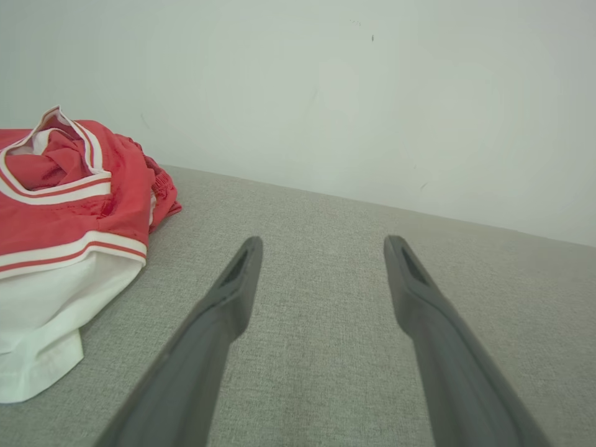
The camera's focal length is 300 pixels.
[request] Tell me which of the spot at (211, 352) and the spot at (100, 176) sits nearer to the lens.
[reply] The spot at (211, 352)
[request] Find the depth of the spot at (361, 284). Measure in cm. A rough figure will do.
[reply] Approximately 29 cm
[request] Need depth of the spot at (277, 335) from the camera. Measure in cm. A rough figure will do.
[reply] Approximately 23 cm
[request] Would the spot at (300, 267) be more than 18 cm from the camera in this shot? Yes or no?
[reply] Yes
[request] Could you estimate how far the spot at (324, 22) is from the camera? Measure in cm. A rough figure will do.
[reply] Approximately 54 cm
